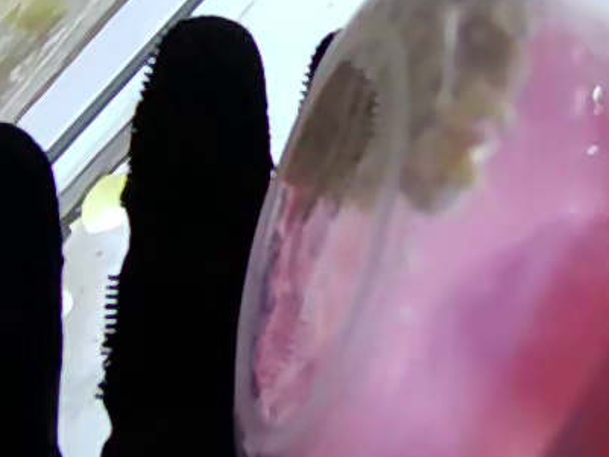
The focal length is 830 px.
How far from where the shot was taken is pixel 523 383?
0.075 metres

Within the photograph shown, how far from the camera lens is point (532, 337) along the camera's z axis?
7.4cm

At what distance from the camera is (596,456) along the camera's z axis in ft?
0.252

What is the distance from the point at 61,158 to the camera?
21.94 inches

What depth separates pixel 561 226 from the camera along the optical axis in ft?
0.235

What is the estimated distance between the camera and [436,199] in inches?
2.79

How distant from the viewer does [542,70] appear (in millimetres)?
69

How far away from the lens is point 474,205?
0.071m

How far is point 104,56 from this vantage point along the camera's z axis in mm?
548
